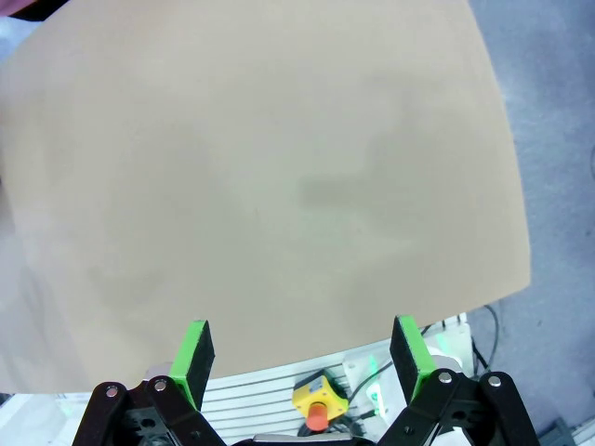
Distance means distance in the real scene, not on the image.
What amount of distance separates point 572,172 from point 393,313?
1.43 meters

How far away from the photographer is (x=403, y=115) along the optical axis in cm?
34.4

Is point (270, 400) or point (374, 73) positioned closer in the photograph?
point (374, 73)

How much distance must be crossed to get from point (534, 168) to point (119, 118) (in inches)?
58.89

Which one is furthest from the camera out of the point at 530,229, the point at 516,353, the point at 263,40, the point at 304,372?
the point at 516,353

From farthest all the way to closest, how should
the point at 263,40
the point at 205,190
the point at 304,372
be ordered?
1. the point at 304,372
2. the point at 205,190
3. the point at 263,40

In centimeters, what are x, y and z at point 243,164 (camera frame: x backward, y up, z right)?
(-37.0, 7.3, -6.1)

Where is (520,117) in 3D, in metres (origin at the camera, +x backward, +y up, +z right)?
(-1.142, 0.471, 0.934)

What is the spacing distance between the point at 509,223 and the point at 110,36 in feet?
1.84

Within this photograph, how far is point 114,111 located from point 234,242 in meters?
0.23

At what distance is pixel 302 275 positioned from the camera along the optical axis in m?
0.40

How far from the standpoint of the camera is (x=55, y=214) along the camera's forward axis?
403 mm

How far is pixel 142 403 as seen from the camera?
3.19 inches

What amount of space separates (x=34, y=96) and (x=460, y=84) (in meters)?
0.57

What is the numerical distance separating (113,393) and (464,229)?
15.43 inches

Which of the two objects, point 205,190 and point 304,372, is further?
point 304,372

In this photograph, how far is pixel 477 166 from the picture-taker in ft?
1.15

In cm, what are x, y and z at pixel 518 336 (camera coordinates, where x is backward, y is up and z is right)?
(-137.2, -53.4, 110.3)

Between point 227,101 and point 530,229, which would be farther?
point 530,229

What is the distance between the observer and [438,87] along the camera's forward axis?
0.33m

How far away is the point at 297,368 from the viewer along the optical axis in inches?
23.60

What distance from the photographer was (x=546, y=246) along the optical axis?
4.135 feet

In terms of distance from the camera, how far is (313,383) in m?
0.57
